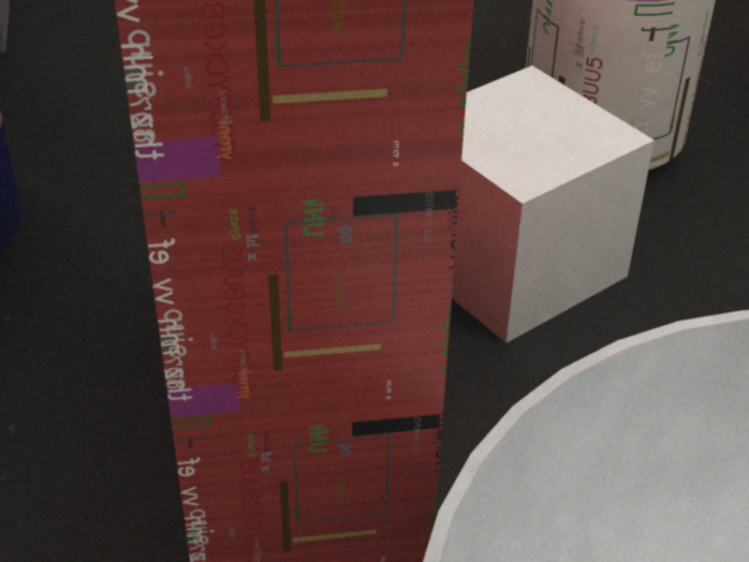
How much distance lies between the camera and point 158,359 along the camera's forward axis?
396 millimetres

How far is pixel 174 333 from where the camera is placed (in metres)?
0.23

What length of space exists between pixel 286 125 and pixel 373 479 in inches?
3.74

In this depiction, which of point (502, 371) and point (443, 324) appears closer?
point (443, 324)

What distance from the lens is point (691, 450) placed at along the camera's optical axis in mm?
309

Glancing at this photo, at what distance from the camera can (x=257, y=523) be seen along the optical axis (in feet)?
0.90

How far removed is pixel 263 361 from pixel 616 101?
248 mm

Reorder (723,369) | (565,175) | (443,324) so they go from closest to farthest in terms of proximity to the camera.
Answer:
(443,324) → (723,369) → (565,175)

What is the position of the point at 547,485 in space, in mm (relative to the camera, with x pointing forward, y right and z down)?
(287, 41, 48)

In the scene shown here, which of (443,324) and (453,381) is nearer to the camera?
(443,324)

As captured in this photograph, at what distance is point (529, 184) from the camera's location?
37.4 cm

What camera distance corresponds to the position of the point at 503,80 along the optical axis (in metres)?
0.42

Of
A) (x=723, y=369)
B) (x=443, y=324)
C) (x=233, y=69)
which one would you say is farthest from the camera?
(x=723, y=369)

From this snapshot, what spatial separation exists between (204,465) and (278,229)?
0.212ft

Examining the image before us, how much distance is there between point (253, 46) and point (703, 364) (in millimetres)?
155

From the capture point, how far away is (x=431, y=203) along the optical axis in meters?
0.22

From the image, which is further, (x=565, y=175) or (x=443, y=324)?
(x=565, y=175)

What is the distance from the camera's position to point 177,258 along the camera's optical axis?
0.22m

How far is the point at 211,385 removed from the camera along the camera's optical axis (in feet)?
0.80

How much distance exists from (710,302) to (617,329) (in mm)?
37

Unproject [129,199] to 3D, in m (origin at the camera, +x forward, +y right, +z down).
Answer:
(0.461, -0.092, -0.031)

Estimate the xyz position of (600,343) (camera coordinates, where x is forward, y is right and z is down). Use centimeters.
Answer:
(40.5, 7.5, 2.1)

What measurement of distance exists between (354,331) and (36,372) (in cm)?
18.4
